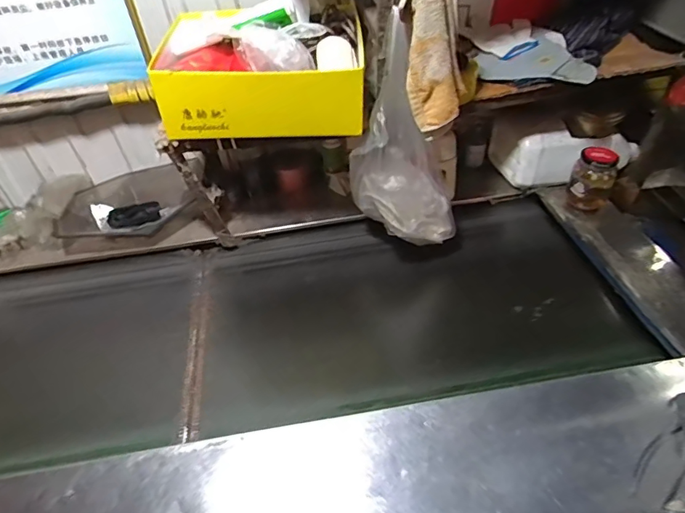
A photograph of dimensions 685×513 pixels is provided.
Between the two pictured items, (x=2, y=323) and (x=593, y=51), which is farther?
(x=2, y=323)

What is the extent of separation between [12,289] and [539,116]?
4.099 feet

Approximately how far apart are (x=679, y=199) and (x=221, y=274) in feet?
3.73

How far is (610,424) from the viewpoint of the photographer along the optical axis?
66.8 cm

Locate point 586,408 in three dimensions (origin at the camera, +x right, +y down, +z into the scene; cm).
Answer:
(34.6, 21.6, 69.0)

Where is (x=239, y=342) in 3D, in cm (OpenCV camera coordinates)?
(-19.1, 15.9, 89.9)

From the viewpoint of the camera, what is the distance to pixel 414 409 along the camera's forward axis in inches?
27.72

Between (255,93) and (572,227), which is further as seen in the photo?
(572,227)

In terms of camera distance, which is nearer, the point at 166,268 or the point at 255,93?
the point at 255,93

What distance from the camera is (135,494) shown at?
0.63 m

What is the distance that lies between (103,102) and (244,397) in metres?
0.69

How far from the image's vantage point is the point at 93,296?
3.423 feet

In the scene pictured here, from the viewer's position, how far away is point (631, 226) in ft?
3.41

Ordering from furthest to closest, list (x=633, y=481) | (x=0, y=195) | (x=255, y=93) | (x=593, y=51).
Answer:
(x=0, y=195)
(x=593, y=51)
(x=255, y=93)
(x=633, y=481)

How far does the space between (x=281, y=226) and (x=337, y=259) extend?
14.9 cm

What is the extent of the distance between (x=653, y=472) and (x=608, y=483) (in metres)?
0.06

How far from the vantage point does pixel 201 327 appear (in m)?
0.88

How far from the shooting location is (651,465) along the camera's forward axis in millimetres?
637

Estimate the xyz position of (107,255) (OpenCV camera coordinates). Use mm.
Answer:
(-514, -2, 1062)

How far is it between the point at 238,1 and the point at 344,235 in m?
0.52

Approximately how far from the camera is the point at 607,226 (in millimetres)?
1007

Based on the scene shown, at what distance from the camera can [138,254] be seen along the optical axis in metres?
1.07

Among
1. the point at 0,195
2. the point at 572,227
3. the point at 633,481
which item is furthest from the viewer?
the point at 0,195
